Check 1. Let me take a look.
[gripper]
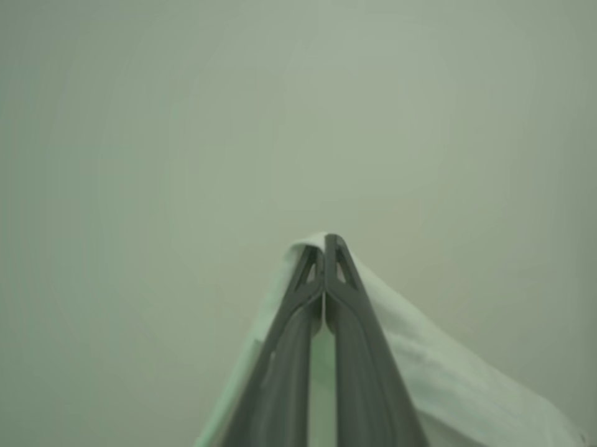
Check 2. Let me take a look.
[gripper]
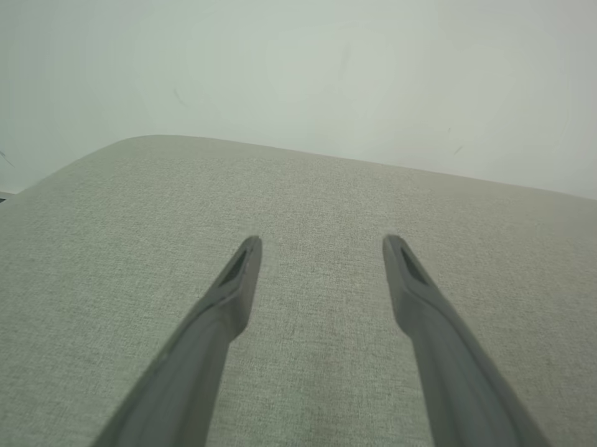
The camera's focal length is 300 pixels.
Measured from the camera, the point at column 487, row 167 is twenty-five inches away.
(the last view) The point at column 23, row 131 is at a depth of twenty-eight inches.
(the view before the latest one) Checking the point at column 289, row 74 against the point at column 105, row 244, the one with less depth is the point at column 105, row 244.
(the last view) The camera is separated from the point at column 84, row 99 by twenty-six inches.
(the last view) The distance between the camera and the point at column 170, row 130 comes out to twenty-six inches.
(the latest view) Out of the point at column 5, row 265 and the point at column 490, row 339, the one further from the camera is the point at column 5, row 265.
